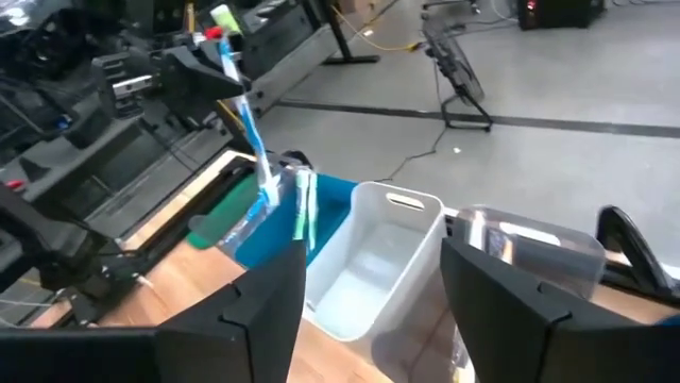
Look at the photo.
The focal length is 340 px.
Query: In the wrist-mounted camera's picture, how far above or below the tool's aim does the white bin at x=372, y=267 appear? (Unit: centimeters)
Result: Target offset 20.8 centimetres down.
Query: Please estimate how far the white bin lies ahead of the gripper tips along its pointing axis. (Unit: centimeters)
Result: The white bin: 31.2 centimetres.
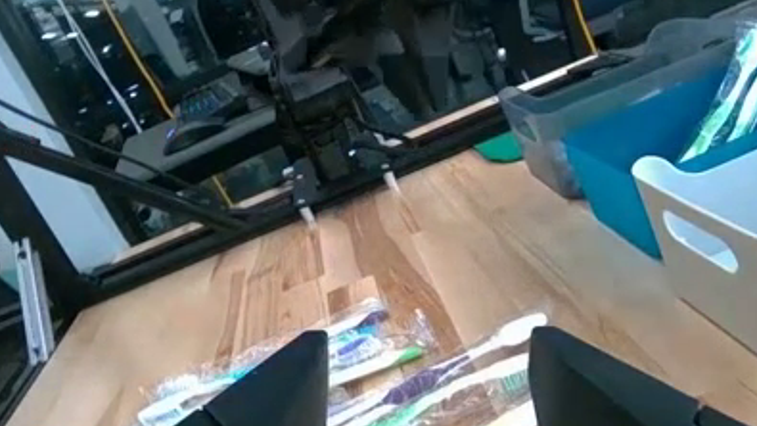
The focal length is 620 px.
Query: Please estimate how far the toothbrush at x=514, y=332 lies ahead of the gripper tips along its pointing axis. (Unit: centimeters)
Result: The toothbrush at x=514, y=332: 25.1 centimetres.
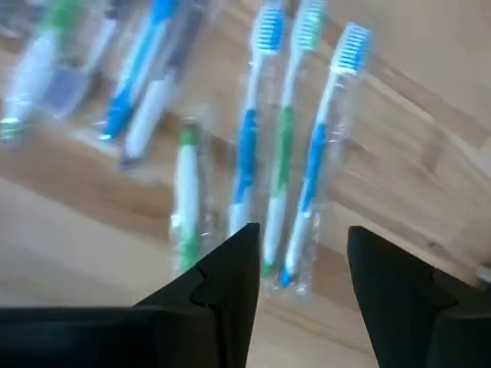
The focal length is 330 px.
Query: Please estimate how far the blue handle at x=249, y=129 lies ahead of the gripper tips along its pointing axis. (Unit: centimeters)
Result: The blue handle at x=249, y=129: 12.2 centimetres.
